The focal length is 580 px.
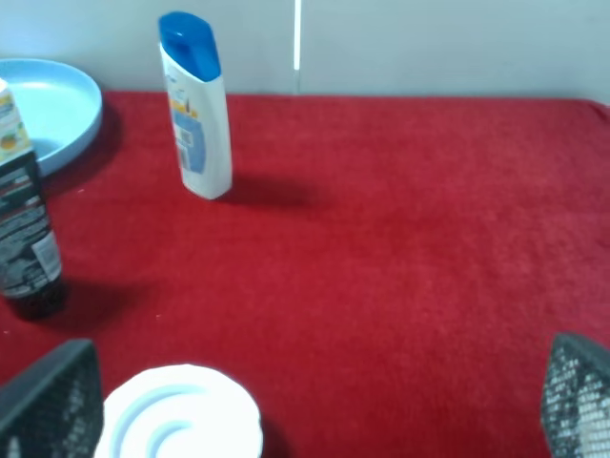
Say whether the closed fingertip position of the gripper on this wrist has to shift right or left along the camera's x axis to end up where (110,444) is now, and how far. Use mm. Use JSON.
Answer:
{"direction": "left", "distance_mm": 118}

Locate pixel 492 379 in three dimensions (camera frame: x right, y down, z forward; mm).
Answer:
(132, 107, 418)

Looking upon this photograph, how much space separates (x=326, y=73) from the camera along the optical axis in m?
0.665

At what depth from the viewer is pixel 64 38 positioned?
2.100ft

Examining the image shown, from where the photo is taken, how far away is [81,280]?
47.3 cm

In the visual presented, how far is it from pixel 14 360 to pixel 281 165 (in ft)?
0.947

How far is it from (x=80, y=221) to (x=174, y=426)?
0.760 feet

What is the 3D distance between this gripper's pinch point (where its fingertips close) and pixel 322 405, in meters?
0.295

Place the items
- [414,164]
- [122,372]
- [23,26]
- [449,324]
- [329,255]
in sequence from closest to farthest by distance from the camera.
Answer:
[122,372] < [449,324] < [329,255] < [414,164] < [23,26]

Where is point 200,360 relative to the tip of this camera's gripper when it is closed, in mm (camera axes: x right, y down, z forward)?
(-80, 65, 303)

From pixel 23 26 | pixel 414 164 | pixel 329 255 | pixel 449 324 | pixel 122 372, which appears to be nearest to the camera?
pixel 122 372

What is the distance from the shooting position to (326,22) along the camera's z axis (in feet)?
2.039

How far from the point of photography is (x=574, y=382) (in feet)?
0.380

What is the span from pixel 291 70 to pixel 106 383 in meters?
0.401

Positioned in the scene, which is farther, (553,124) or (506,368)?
(553,124)

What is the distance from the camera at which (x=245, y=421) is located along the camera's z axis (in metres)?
0.356

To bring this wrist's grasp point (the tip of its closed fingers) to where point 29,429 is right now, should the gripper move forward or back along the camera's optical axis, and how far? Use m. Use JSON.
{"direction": "back", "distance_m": 0.022}

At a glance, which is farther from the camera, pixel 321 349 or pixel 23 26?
pixel 23 26

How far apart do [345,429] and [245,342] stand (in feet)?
0.322

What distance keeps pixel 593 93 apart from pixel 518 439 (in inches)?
18.30

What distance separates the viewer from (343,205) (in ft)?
1.770

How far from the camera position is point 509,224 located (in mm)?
527

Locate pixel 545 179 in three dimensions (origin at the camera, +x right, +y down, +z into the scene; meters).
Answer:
(0.233, -0.049, 0.571)

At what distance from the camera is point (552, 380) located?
0.417ft

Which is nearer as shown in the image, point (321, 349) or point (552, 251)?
point (321, 349)

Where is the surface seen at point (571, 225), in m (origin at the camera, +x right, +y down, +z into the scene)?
(0.238, -0.004, 0.528)

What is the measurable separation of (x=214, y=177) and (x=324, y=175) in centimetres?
11.0
